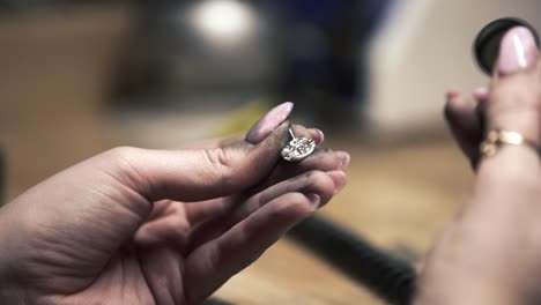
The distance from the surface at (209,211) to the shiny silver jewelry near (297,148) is 66 mm.
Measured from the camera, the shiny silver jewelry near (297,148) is 361 mm away.
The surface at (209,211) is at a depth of 413 mm.
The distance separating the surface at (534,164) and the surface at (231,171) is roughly 99 mm.
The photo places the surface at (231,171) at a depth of 364 mm.
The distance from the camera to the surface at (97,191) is 369 mm.
